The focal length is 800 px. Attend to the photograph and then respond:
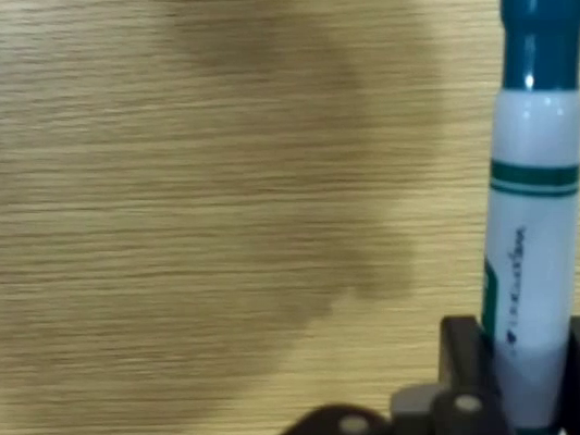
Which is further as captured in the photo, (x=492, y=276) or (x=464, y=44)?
(x=464, y=44)

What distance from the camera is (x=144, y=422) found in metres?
0.454

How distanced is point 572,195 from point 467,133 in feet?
0.787

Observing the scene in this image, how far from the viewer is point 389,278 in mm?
406

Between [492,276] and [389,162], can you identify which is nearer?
[492,276]

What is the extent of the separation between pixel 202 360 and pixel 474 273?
15.4 cm

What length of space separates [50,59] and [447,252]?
0.687ft

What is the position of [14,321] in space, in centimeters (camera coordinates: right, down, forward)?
(-14.6, 5.6, 44.0)

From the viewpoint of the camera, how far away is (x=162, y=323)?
43.1 centimetres

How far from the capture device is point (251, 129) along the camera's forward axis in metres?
0.389

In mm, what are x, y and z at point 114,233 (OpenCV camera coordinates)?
(-88, 9, 415)

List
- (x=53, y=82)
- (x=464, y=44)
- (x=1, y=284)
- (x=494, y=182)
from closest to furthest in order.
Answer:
(x=494, y=182) < (x=464, y=44) < (x=53, y=82) < (x=1, y=284)

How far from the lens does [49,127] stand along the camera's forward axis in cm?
40.1

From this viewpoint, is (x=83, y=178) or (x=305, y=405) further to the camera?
(x=305, y=405)

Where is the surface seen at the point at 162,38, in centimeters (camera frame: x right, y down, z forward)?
(-5.7, -8.1, 38.1)

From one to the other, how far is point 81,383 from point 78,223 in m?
0.095

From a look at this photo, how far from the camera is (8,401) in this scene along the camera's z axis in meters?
0.459

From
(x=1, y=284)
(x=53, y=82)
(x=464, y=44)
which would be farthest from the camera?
(x=1, y=284)

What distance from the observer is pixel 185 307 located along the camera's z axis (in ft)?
1.396

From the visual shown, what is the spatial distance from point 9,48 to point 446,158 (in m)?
0.209

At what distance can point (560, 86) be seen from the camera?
13.6 cm

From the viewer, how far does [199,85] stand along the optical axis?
0.385 meters

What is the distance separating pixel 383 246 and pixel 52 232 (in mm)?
167
